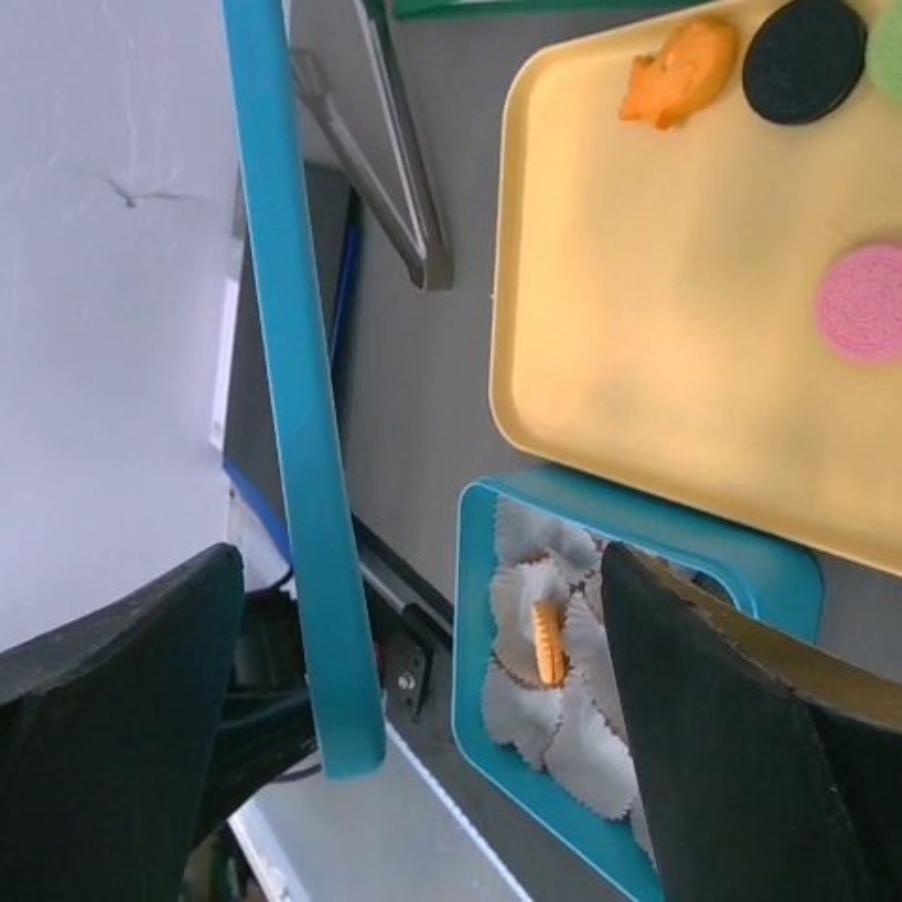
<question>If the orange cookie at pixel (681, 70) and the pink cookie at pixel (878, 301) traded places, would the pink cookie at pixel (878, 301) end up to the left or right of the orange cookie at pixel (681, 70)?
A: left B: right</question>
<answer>A</answer>
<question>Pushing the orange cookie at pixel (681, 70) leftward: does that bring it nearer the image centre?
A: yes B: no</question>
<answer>A</answer>
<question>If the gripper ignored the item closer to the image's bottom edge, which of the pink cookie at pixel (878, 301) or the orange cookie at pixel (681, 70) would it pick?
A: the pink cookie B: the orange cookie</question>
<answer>B</answer>
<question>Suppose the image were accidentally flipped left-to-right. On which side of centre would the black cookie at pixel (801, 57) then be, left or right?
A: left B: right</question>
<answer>A</answer>
